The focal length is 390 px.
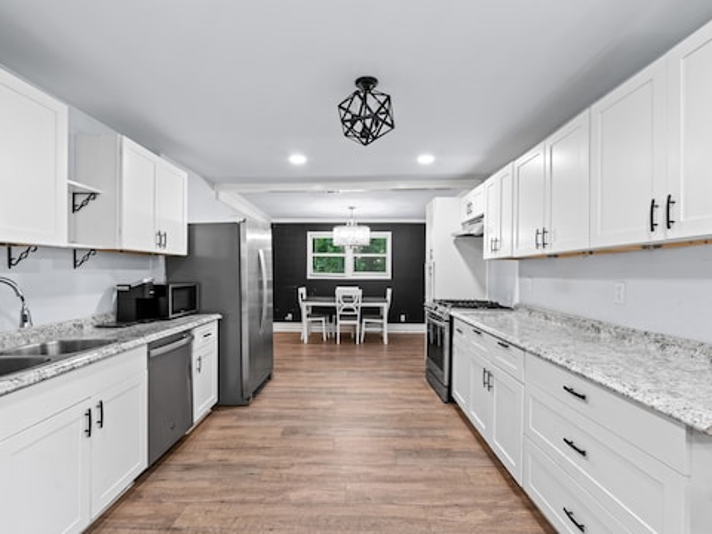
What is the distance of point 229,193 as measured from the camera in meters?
5.23

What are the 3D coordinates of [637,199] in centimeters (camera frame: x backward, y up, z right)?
(-175, 30, 125)

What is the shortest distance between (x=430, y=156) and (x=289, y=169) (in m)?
1.59

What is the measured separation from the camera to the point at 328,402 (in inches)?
149

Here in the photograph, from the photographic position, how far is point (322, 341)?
7.00m

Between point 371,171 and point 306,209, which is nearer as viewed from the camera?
point 371,171

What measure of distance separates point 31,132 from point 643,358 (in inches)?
120

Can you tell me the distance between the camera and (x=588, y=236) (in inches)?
84.1

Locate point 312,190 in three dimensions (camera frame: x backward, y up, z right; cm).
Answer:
(-513, 100, -58)

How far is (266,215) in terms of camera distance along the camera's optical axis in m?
7.83

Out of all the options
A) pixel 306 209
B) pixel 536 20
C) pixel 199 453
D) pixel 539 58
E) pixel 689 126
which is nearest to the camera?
pixel 689 126

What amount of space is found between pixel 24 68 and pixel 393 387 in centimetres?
396

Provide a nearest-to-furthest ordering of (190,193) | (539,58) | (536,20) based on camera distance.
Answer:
1. (536,20)
2. (539,58)
3. (190,193)

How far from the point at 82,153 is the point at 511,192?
3.14 m

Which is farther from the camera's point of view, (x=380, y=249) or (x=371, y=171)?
(x=380, y=249)

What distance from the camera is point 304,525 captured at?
6.48 ft

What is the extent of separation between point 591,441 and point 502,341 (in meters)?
0.97

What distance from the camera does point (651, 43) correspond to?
1991 mm

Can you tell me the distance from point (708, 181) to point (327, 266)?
723 cm

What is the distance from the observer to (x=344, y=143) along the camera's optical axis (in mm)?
3540

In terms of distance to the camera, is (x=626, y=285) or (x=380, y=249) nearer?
(x=626, y=285)

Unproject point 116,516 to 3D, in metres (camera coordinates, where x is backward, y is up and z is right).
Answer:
(-2.02, -1.30, -1.25)

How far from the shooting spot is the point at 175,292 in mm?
3197
